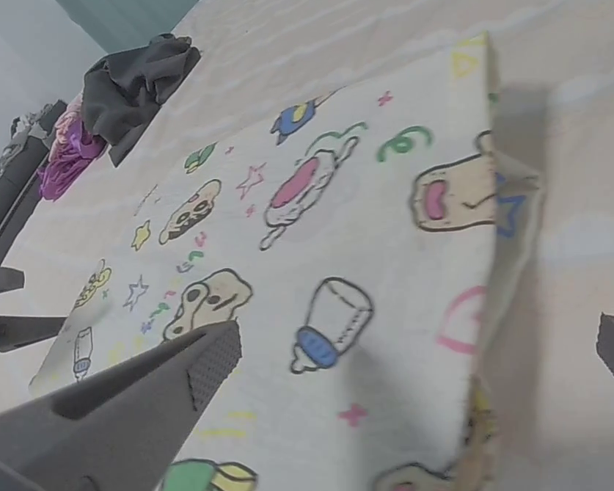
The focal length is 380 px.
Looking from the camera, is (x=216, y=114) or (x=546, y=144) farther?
(x=216, y=114)

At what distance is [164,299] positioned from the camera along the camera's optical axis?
0.647 feet

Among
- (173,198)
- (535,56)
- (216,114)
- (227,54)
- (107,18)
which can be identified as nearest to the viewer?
(535,56)

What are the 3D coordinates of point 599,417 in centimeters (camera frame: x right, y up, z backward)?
(7.6, -5.4, -8.5)

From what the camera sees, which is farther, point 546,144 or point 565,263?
point 546,144

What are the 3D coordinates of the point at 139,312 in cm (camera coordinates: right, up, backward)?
(-9.0, -3.8, -21.0)

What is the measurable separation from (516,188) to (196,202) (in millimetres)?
183

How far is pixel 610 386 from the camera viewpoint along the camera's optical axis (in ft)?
0.285

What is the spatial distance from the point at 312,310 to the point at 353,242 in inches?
1.07

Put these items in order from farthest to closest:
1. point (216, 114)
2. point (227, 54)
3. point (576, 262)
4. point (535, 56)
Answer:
point (227, 54)
point (216, 114)
point (535, 56)
point (576, 262)

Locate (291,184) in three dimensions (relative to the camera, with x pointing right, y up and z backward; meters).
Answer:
(-0.007, 0.026, -0.168)

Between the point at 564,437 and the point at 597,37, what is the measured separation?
174mm

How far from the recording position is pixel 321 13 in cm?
37.8

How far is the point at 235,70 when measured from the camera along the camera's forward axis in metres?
0.444

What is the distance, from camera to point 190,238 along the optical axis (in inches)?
8.52

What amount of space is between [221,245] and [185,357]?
10.7cm

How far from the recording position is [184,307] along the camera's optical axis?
0.181m

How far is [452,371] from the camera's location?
3.76 inches

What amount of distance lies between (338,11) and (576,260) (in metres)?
0.355

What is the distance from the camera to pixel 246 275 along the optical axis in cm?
16.5

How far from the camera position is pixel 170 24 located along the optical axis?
195.9 cm

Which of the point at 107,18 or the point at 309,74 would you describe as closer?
the point at 309,74

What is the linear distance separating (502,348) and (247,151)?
0.567 feet
